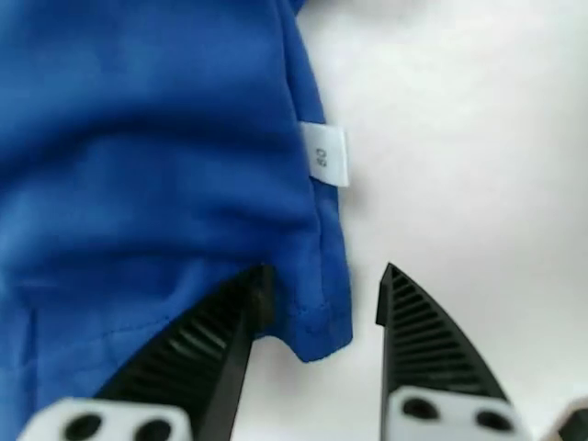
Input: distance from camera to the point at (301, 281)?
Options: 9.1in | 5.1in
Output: 5.1in
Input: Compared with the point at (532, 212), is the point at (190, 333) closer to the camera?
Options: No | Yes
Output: Yes
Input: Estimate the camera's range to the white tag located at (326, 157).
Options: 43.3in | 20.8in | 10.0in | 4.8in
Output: 4.8in
